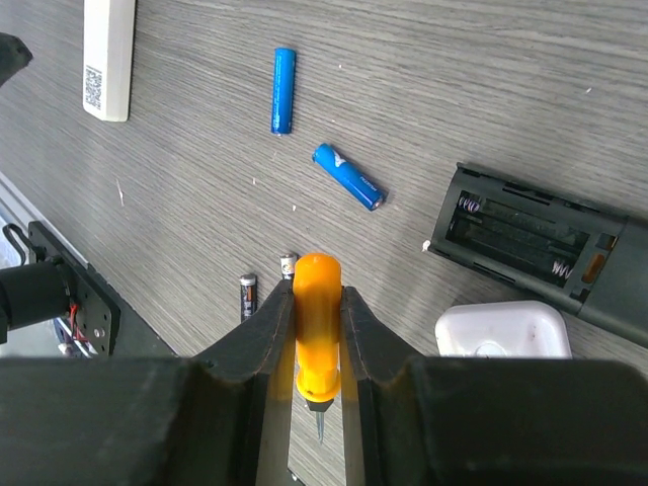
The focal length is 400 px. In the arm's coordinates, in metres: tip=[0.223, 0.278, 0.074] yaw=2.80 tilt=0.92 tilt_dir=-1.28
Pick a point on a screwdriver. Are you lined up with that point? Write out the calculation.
Screwdriver: at (318, 272)
Where the gripper would land if lowered vertically: (392, 263)
Offset right in the image ≈ 0.016 m, ignoring height (the point only appears left of the landing spot because of the viewpoint)
Offset up in the image ≈ 0.013 m, ignoring height (the point only appears below the landing spot because of the viewpoint)
Image right, in the arm's axes = (cos(yaw), sin(yaw)) = (cos(2.80), sin(2.80)) = (-0.942, 0.335)
Image up, in the arm's axes = (-sin(yaw), cos(yaw)) = (-0.335, -0.942)
Move = offset right × image right + offset up × image up = 0.016 × (-0.942, 0.335) + 0.013 × (-0.335, -0.942) = (-0.019, -0.007) m
Target = tip + move = (0.223, 0.278) + (-0.019, -0.007) = (0.204, 0.271) m
Distance to move = √((-0.019)² + (-0.007)²) = 0.02025 m
Lined up (within 0.02 m)? 0.02025 ≥ 0.02, so no
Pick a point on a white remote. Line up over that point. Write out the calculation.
White remote: at (108, 19)
Where the gripper would land if lowered vertically: (392, 263)
Offset right in the image ≈ -0.209 m
Offset up in the image ≈ 0.148 m
Image right, in the arm's axes = (cos(yaw), sin(yaw)) = (cos(2.80), sin(2.80)) = (-0.942, 0.335)
Image up, in the arm's axes = (-sin(yaw), cos(yaw)) = (-0.335, -0.942)
Move = offset right × image right + offset up × image up = -0.209 × (-0.942, 0.335) + 0.148 × (-0.335, -0.942) = (0.147, -0.209) m
Target = tip + move = (0.223, 0.278) + (0.147, -0.209) = (0.370, 0.069) m
Distance to move = √(0.147² + (-0.209)²) = 0.256 m
Lined up already (within 0.02 m)? 0.256 ≥ 0.02, so no
